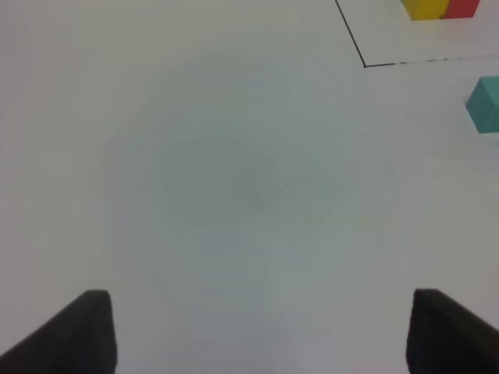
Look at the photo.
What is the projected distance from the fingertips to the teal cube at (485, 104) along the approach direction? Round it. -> 0.35 m more.
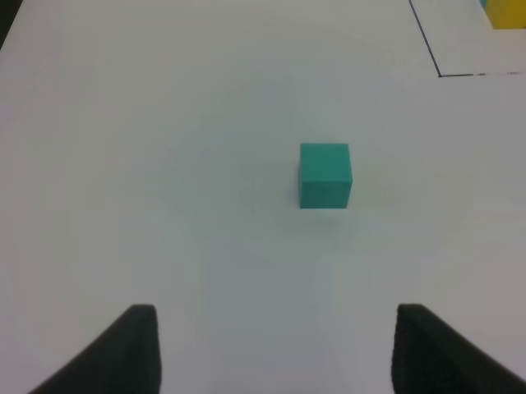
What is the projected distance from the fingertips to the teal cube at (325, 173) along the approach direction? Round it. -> 0.27 m more.
